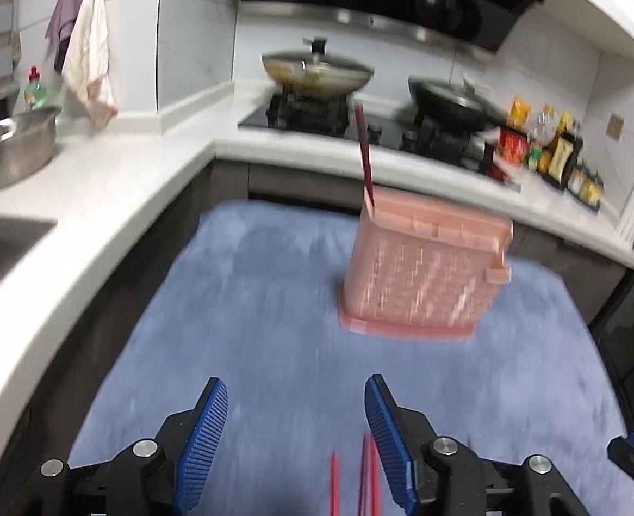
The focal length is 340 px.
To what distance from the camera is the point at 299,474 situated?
0.239 m

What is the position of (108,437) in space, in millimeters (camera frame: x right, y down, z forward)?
(-188, 158, 226)

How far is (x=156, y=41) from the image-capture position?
54.2 centimetres

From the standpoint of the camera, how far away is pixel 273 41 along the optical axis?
101.8cm

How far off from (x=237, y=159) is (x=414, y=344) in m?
0.534

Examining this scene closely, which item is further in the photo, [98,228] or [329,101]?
[329,101]

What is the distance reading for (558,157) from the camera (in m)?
0.896

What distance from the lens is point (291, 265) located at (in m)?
0.453

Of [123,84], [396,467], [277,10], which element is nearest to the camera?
[396,467]

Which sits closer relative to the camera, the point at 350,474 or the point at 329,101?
the point at 350,474

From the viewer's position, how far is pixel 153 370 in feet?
0.961

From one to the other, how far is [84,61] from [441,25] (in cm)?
102.8

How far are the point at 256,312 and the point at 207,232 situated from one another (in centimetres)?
17.5

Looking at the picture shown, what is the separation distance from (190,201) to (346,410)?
512 mm

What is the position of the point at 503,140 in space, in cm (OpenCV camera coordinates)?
(67.1, -43.7, 101.7)

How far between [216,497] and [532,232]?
884mm

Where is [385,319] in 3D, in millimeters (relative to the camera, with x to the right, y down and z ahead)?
(79, 69, 371)

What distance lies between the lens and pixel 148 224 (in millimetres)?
443

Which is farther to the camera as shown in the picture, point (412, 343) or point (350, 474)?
point (412, 343)

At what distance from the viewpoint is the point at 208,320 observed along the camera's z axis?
0.356m

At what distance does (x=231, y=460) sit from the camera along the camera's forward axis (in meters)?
0.239

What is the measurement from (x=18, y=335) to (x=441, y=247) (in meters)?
0.417

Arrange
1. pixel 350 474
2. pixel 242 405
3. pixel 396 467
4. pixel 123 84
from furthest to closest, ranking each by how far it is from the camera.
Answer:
pixel 123 84 > pixel 242 405 > pixel 350 474 > pixel 396 467
